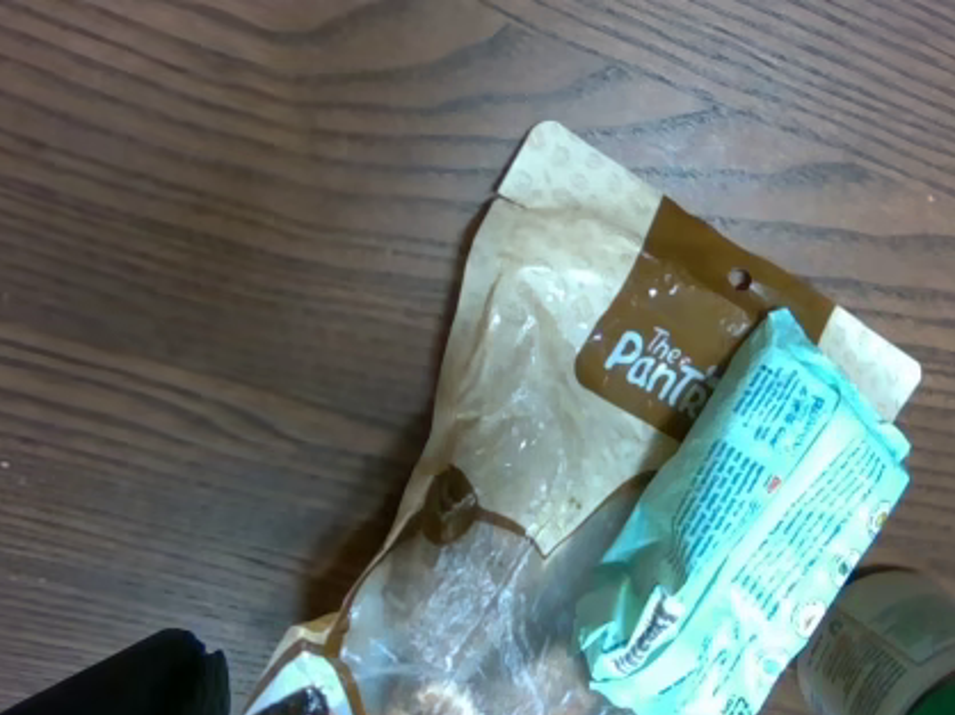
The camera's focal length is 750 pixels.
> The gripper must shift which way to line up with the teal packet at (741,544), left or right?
Right
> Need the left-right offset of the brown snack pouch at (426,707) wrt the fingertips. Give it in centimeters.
Left by 4.3 cm
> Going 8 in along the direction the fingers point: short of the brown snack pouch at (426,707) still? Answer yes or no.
No
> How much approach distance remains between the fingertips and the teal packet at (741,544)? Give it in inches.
About 4.1 in
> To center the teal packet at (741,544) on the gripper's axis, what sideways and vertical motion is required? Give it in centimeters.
Right by 5.0 cm, down by 5.7 cm
